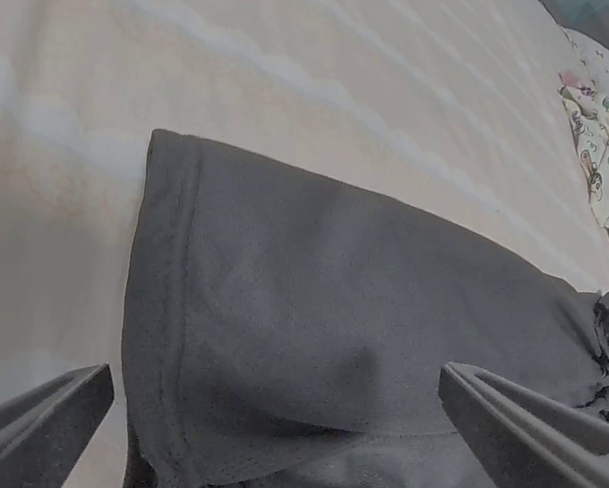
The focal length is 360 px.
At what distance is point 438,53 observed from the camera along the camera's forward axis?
0.929 ft

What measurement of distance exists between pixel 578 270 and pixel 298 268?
405mm

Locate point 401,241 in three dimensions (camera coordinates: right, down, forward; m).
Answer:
(0.047, -0.001, 0.171)

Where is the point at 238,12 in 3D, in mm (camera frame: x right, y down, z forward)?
(-33, -119, 158)

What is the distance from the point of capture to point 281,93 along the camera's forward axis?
162 millimetres

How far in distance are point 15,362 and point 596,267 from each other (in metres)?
0.604

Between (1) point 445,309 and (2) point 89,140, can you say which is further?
(1) point 445,309

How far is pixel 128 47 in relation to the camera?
0.120 metres

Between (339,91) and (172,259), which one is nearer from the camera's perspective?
(172,259)

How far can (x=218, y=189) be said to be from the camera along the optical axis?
0.419 ft

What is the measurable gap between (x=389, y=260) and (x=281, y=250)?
2.23 inches

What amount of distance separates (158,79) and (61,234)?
0.072 meters

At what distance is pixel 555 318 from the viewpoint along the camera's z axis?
265 mm

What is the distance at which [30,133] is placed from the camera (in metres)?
0.093

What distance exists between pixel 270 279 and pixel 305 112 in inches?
3.47

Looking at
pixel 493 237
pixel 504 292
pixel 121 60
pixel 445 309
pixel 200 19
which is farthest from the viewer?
pixel 493 237

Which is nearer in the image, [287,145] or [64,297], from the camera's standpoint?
[64,297]

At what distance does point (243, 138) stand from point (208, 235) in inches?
1.89

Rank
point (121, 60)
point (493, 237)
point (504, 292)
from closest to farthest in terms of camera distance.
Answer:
point (121, 60)
point (504, 292)
point (493, 237)

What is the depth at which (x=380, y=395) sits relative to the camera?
0.141 m

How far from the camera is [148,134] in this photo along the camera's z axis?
0.390 feet

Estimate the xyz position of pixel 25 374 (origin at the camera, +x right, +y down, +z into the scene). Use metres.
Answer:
(-0.077, 0.039, 0.081)

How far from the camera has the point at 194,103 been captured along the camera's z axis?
0.437 feet
